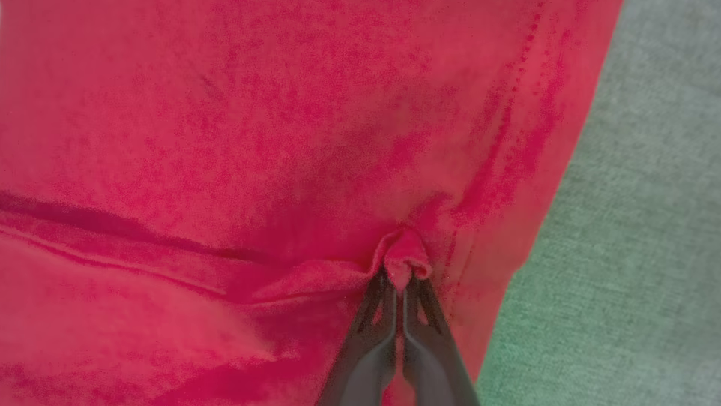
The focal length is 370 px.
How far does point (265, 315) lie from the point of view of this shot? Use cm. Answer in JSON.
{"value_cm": 9.4}
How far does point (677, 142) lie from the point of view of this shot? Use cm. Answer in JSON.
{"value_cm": 8.2}
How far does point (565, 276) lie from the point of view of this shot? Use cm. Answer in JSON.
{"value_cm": 9.1}
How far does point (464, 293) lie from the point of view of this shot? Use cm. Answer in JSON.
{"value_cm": 8.7}
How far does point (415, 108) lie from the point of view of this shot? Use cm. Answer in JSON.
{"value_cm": 8.3}
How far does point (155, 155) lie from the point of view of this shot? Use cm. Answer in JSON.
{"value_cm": 9.3}
